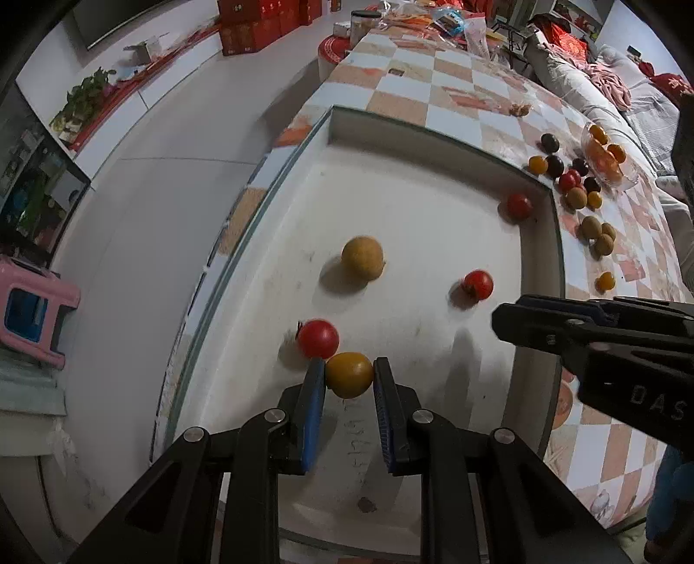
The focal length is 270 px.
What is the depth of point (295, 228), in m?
0.18
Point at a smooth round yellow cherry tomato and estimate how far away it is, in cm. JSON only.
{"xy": [349, 375], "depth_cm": 11.2}
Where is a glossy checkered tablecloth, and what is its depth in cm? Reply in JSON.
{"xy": [456, 87], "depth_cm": 27.4}
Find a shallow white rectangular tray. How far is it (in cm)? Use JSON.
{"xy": [434, 143], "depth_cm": 19.4}
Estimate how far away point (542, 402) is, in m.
0.13
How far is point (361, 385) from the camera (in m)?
0.11
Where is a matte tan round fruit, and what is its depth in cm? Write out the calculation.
Location: (362, 262)
Edge pixels: (347, 243), (383, 269)
Apparent size = √((383 − 347)² + (269 − 243)²) = 44 px
Actual size ≈ 2.6 cm
Distance = focal length × actual size ÷ apparent size = 270 × 2.6 ÷ 44 = 16.0 cm
